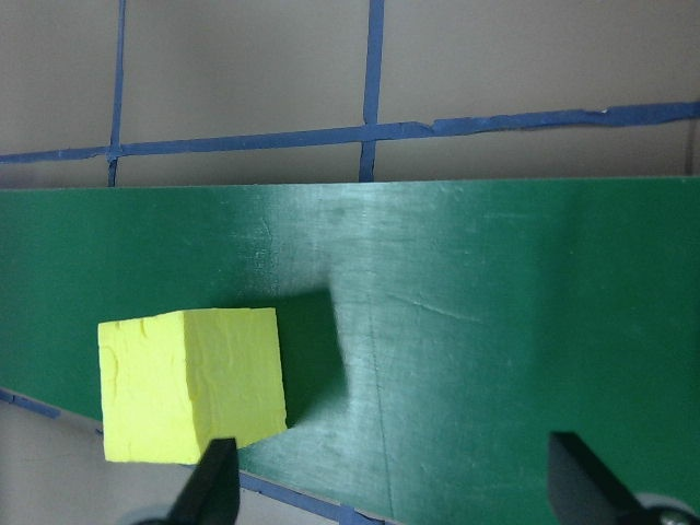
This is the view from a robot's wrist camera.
does pixel column 37, row 261 exceed 70cm in distance from the camera
(A) No
(B) Yes
Answer:
(A) No
does pixel column 268, row 113 exceed 60cm in distance from the camera
(A) No
(B) Yes
Answer:
(A) No
does pixel column 358, row 487 exceed 53cm in distance from the camera
(A) Yes
(B) No
Answer:
(B) No
does pixel column 124, row 61 exceed 20cm in distance from the camera
(A) No
(B) Yes
Answer:
(B) Yes
does pixel column 232, row 170 exceed 20cm in distance from the camera
(A) No
(B) Yes
Answer:
(B) Yes
does pixel column 433, row 211 exceed 30cm in distance from the camera
(A) No
(B) Yes
Answer:
(A) No
Looking at this photo, what's the depth of pixel column 328, row 83?
(A) 9.4cm
(B) 21.6cm
(C) 14.2cm
(D) 32.7cm
Answer:
(D) 32.7cm
